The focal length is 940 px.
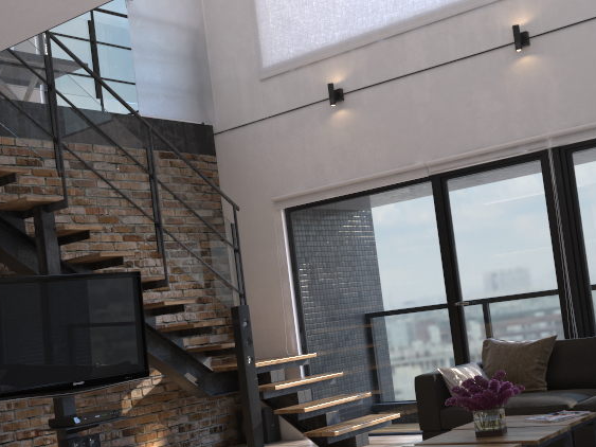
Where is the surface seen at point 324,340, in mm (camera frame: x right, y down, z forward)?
(231, 1018, 8128)

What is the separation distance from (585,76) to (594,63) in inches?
4.3

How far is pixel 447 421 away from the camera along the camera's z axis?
586 cm

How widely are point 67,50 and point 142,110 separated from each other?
1758 millimetres

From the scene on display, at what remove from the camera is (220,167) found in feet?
29.0

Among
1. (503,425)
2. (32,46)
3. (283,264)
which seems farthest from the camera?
(283,264)

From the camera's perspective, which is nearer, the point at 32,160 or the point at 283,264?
the point at 32,160

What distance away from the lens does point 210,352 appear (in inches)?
300

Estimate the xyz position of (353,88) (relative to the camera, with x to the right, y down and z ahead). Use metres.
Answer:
(0.46, -1.12, 7.87)

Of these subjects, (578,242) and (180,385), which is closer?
(578,242)

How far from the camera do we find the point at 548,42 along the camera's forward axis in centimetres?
676

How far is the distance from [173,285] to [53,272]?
6.47ft

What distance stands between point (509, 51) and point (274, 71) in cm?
229

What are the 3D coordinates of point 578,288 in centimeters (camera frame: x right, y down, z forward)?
(202, 47, 664)

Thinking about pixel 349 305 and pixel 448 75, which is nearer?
pixel 448 75

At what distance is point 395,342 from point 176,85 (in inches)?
119

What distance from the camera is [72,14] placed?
11.5 ft

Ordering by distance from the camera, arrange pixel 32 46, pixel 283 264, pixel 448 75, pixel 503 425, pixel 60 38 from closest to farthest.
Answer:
pixel 503 425 < pixel 32 46 < pixel 448 75 < pixel 60 38 < pixel 283 264

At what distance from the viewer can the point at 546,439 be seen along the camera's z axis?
4214 millimetres

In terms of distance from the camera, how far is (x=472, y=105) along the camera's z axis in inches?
282

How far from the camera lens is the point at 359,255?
7.90 meters

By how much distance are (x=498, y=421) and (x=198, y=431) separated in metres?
4.22

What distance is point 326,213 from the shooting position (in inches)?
320
